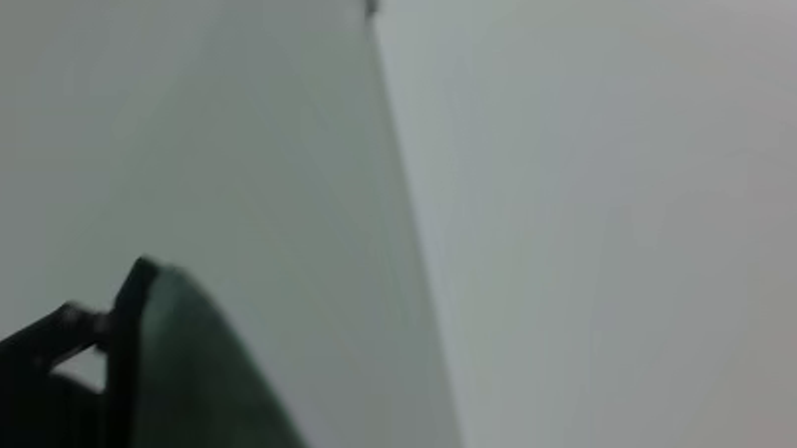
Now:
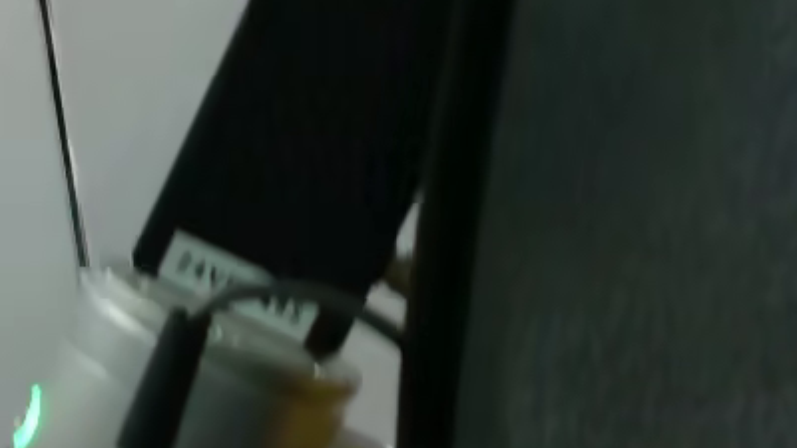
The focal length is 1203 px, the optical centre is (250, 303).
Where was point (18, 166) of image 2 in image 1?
out of view
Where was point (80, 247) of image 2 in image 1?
out of view
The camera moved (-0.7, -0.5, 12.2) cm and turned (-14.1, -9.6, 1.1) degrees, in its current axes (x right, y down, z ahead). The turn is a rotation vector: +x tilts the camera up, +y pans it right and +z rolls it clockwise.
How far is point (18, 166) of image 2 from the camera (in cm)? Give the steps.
In image 1: out of view, so can't triangulate
Estimated depth ≈ 65.2 cm
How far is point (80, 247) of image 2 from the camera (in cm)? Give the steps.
In image 1: out of view, so can't triangulate
Estimated depth ≈ 65.4 cm
